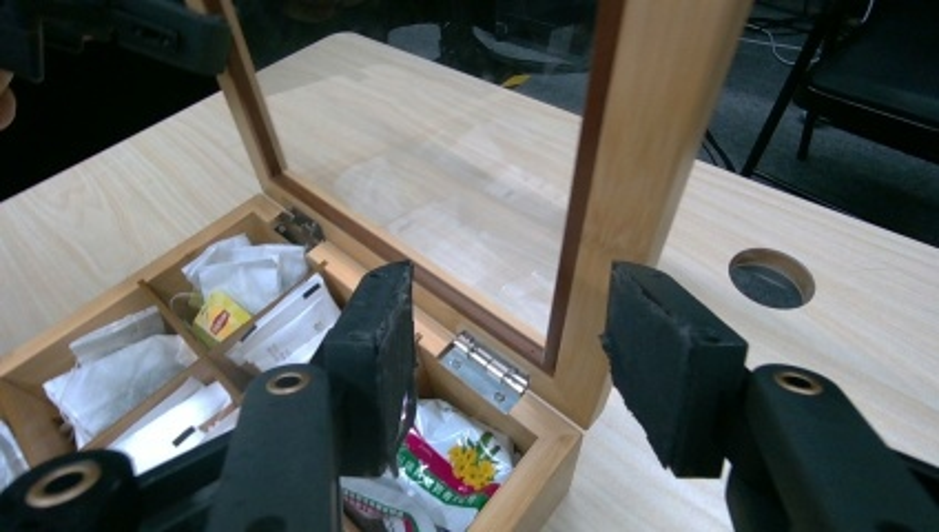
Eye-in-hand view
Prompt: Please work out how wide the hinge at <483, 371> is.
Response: Approximately 1.6 centimetres.

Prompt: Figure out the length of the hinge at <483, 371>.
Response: 3.8 centimetres.

